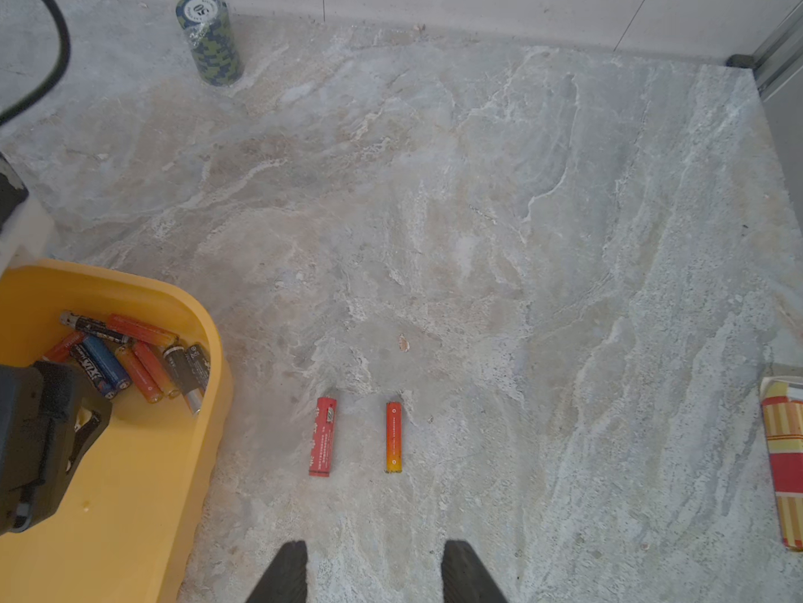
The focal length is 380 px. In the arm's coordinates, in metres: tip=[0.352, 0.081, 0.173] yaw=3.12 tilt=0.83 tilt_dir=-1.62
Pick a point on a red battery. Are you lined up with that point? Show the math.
Red battery: pixel (324, 436)
Where the gripper would land, going straight down: (365, 521)
Error right in the picture: about -0.029 m
Error up in the picture: about 0.048 m
Picture right, in the arm's axes = (cos(yaw), sin(yaw)) = (cos(3.12), sin(3.12)) = (-1.000, 0.022)
Picture up, in the arm's axes = (-sin(yaw), cos(yaw)) = (-0.022, -1.000)
Move = error right * picture right + error up * picture up = -0.029 * (-1.000, 0.022) + 0.048 * (-0.022, -1.000) = (0.028, -0.049) m
Goal = tip + move = (0.352, 0.081) + (0.028, -0.049) = (0.380, 0.032) m
Distance to move = sqrt(0.028^2 + (-0.049)^2) = 0.056 m
Lined up (within 0.02 m)? 0.056 >= 0.02, so no
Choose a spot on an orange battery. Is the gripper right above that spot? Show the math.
Orange battery: pixel (393, 436)
Where the gripper would land, going straight down: (365, 521)
Error right in the picture: about 0.017 m
Error up in the picture: about 0.049 m
Picture right, in the arm's axes = (cos(yaw), sin(yaw)) = (cos(3.12), sin(3.12)) = (-1.000, 0.022)
Picture up, in the arm's axes = (-sin(yaw), cos(yaw)) = (-0.022, -1.000)
Move = error right * picture right + error up * picture up = 0.017 * (-1.000, 0.022) + 0.049 * (-0.022, -1.000) = (-0.018, -0.049) m
Goal = tip + move = (0.352, 0.081) + (-0.018, -0.049) = (0.334, 0.032) m
Distance to move = sqrt((-0.018)^2 + (-0.049)^2) = 0.052 m
Lined up (within 0.02 m)? 0.052 >= 0.02, so no
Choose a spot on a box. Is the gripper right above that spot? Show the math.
Box: pixel (113, 509)
Where the gripper would land, going straight down: (365, 521)
Error right in the picture: about -0.161 m
Error up in the picture: about 0.006 m
Picture right, in the arm's axes = (cos(yaw), sin(yaw)) = (cos(3.12), sin(3.12)) = (-1.000, 0.022)
Picture up, in the arm's axes = (-sin(yaw), cos(yaw)) = (-0.022, -1.000)
Move = error right * picture right + error up * picture up = -0.161 * (-1.000, 0.022) + 0.006 * (-0.022, -1.000) = (0.161, -0.010) m
Goal = tip + move = (0.352, 0.081) + (0.161, -0.010) = (0.513, 0.071) m
Distance to move = sqrt(0.161^2 + (-0.010)^2) = 0.161 m
Lined up (within 0.02 m)? 0.161 >= 0.02, so no
